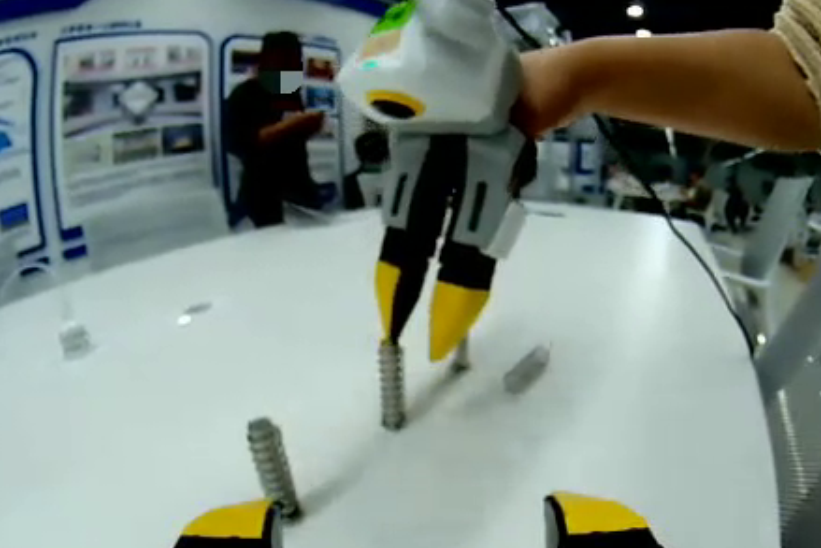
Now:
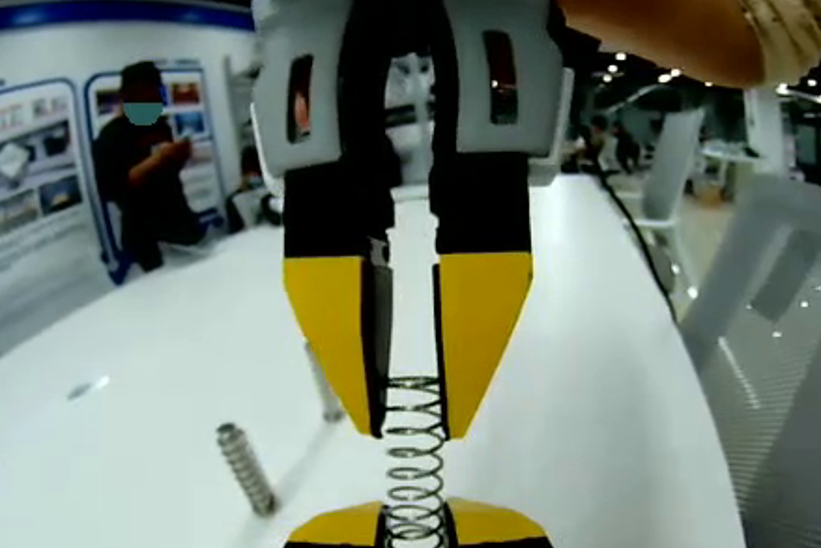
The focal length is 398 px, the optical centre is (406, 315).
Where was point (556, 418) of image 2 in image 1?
[641, 407]
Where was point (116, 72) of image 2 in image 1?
[257, 36]
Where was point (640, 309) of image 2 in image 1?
[723, 344]
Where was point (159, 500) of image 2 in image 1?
[283, 406]
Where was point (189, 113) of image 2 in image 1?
[322, 88]
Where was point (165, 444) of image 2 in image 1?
[292, 364]
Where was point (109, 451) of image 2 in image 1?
[230, 361]
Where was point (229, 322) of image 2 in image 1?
[355, 282]
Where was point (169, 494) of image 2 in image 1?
[293, 403]
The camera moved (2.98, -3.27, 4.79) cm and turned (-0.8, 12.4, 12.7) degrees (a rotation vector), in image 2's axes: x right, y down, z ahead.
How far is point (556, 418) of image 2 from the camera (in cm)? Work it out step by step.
Same point in image 1: (641, 407)
Lens distortion: too large to triangulate
Depth: about 22.4 cm
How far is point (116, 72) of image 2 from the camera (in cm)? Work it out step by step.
Same point in image 1: (257, 36)
Lens distortion: too large to triangulate
Depth: about 152.4 cm
